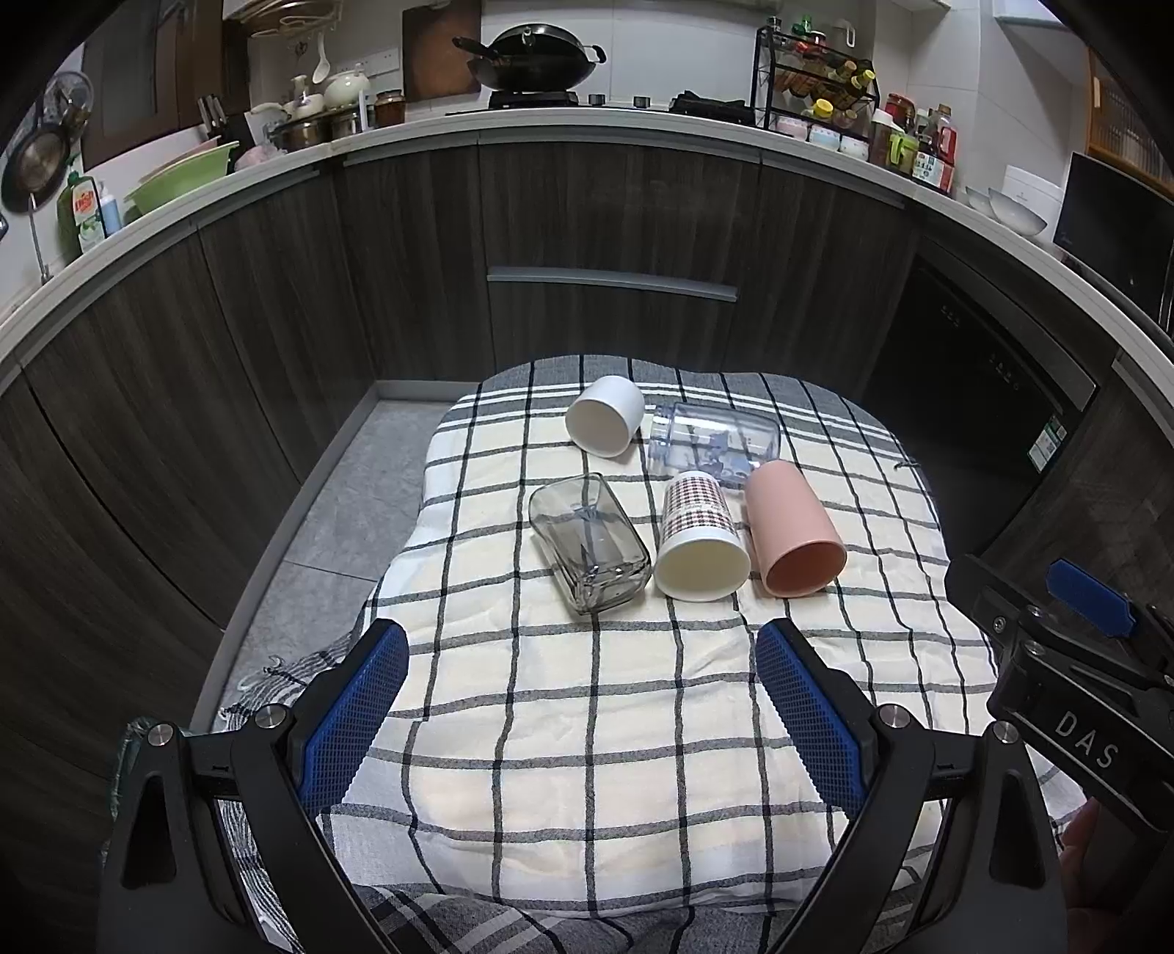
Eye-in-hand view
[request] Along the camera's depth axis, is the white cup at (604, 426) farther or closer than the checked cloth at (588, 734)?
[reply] Farther.
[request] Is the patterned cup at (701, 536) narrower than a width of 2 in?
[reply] No.
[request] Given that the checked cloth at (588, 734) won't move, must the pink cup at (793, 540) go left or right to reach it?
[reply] Left.
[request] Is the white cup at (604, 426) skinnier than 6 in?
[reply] Yes.
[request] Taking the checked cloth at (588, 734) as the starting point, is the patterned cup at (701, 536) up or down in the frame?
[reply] Up.
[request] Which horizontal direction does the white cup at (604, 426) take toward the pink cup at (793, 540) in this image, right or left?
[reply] Right.
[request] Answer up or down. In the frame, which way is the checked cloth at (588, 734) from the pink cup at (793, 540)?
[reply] Down.
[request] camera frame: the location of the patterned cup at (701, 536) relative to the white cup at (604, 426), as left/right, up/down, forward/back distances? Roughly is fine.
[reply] Right: 3 in, down: 4 in, back: 5 in.
